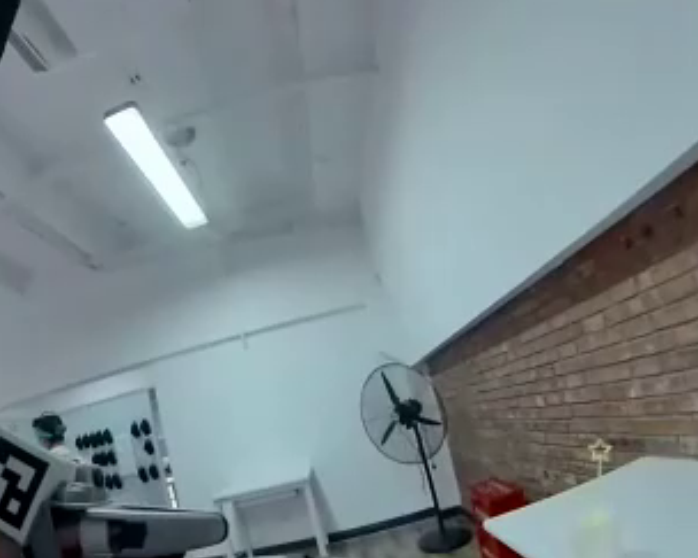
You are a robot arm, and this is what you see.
Find which of the spot at [106, 242] and the star lies farther from the camera. Don't guess: give can't see it if it isn't shown.
the spot at [106, 242]

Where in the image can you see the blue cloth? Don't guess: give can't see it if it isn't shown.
can't see it

I'd like the distance from the camera to the spot at [28, 281]. Report lengths in feet.
about 10.7 ft

does the spot at [81, 207] exceed 20 ft in distance from the camera
Reply YES or NO.
NO

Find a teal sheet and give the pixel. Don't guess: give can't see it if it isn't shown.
can't see it

